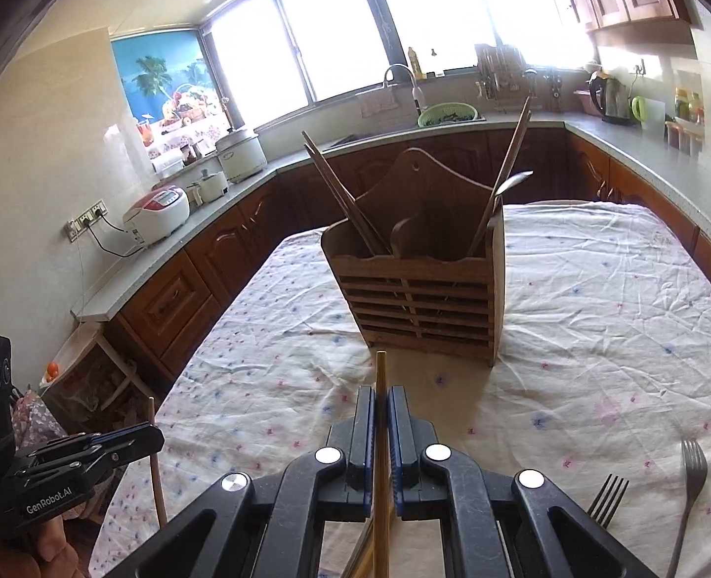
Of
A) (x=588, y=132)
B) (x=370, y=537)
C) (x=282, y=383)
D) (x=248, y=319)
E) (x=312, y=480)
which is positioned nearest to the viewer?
(x=312, y=480)

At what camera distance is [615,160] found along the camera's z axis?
22.02 inches

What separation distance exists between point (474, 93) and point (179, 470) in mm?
1930

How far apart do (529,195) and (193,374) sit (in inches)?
54.88

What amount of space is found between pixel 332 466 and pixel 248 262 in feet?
4.536

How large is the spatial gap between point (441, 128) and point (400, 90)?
638 millimetres

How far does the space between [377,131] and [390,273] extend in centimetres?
169.9

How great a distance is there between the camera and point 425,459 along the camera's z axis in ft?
0.237

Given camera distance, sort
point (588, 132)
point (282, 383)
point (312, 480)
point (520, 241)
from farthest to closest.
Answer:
point (588, 132), point (520, 241), point (282, 383), point (312, 480)

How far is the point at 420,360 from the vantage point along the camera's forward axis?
29.1 centimetres

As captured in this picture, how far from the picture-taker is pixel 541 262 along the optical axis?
348mm

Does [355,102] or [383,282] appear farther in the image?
[355,102]

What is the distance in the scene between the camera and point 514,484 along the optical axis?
57 mm

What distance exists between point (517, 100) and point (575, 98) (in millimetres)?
349

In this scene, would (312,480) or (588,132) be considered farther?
(588,132)

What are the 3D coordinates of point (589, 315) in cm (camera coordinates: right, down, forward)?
(24.9, 2.2, 25.5)

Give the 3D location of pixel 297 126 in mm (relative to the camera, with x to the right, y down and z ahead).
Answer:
(-423, -1148, 1901)

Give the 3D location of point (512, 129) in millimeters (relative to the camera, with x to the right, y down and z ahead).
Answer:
(637, -689, 1031)

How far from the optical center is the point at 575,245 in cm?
35.2

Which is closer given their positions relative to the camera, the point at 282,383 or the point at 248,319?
the point at 282,383

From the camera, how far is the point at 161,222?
1.091 m

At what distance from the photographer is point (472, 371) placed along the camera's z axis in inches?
10.26

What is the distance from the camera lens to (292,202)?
1620 millimetres
